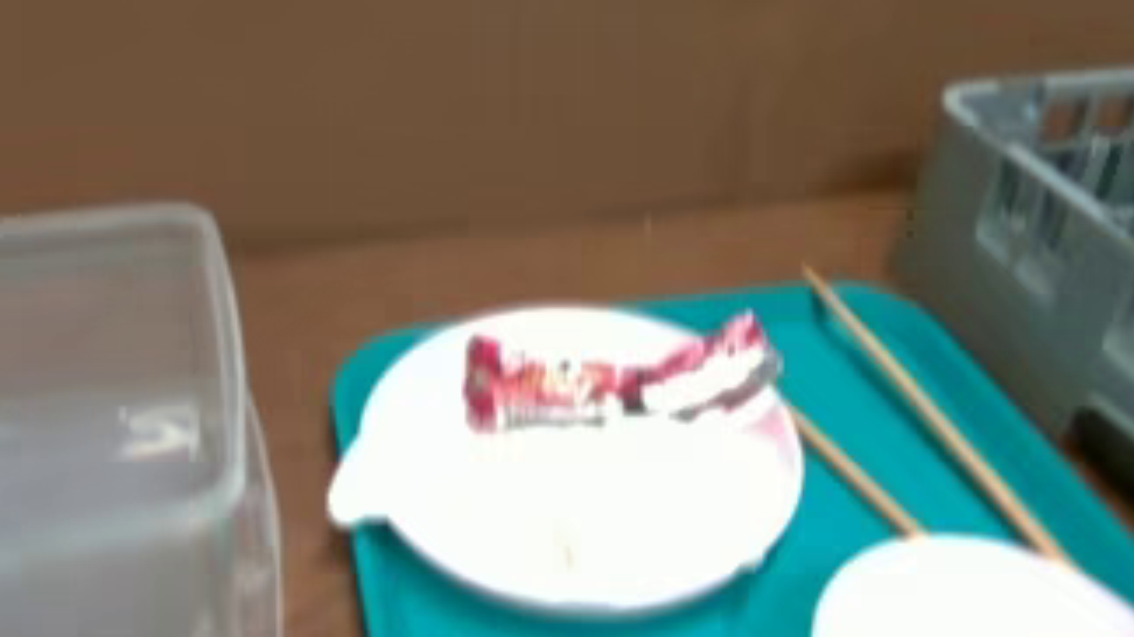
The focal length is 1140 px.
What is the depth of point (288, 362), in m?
0.562
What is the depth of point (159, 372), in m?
0.518
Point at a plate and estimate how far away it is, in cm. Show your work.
Location: (589, 519)
Endpoints: (387, 376), (772, 544)
Size in pixels = √((772 - 387)² + (544 - 376)²) = 420 px
True size ≈ 18.1 cm
Distance = focal length · true size / size in pixels = 1140 · 18.1 / 420 = 49.1 cm
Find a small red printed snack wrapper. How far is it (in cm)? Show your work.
Location: (519, 390)
Endpoints: (468, 388), (778, 360)
Size in pixels = √((778 - 468)² + (388 - 360)²) = 311 px
True size ≈ 13.3 cm
Distance = focal length · true size / size in pixels = 1140 · 13.3 / 311 = 48.8 cm
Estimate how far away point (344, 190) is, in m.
0.638
